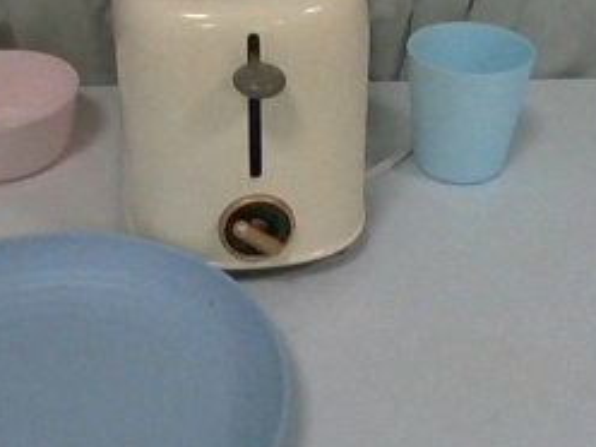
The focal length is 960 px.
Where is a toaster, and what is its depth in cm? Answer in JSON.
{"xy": [241, 63], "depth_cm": 45.4}
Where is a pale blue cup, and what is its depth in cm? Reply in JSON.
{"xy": [493, 63], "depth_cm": 60.6}
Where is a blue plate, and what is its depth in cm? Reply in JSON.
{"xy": [109, 392], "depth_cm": 45.0}
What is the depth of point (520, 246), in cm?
54.9
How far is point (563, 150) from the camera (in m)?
0.63
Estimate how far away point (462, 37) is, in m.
0.61
